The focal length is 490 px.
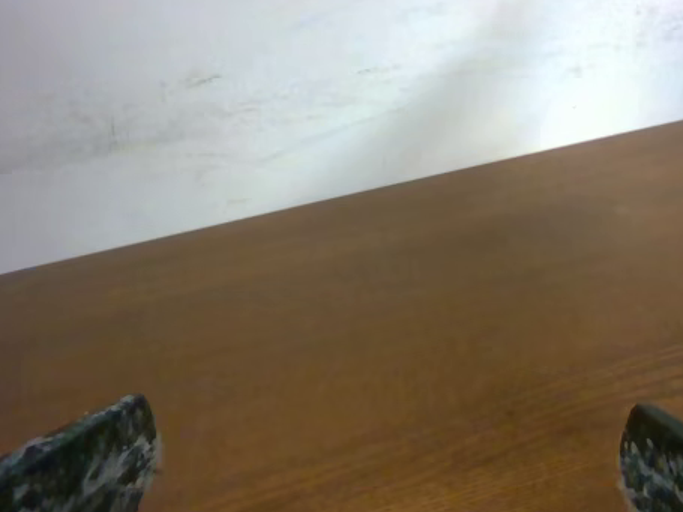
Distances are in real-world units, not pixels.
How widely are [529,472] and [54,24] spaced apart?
58.2 cm

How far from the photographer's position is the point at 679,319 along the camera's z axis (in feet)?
1.06

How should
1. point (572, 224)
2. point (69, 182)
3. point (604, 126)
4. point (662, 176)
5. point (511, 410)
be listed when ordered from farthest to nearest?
point (604, 126), point (69, 182), point (662, 176), point (572, 224), point (511, 410)

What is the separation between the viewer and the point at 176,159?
59.3cm

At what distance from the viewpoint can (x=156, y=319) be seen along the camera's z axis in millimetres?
469

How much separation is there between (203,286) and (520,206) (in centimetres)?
34.2

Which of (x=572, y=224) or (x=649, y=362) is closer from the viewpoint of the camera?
(x=649, y=362)

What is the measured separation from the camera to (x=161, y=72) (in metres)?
0.55

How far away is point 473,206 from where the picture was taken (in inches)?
21.03

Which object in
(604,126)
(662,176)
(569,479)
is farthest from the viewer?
(604,126)

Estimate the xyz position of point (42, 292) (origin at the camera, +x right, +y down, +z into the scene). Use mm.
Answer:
(-322, 39, 568)

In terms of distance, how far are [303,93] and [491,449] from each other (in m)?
0.44

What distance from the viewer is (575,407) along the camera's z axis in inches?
11.11

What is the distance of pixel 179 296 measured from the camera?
496 mm

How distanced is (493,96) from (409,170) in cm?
14.0

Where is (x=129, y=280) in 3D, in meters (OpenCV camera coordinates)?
(-0.224, 0.026, 0.550)

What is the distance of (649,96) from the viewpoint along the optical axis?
2.022 ft

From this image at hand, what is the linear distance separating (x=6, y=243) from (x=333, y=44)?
0.45 metres

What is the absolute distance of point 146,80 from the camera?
0.55m

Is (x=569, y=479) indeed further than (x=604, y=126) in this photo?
No

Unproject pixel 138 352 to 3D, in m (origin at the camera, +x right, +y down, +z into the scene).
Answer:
(-0.168, 0.081, 0.431)

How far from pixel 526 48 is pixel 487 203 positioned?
0.21 metres
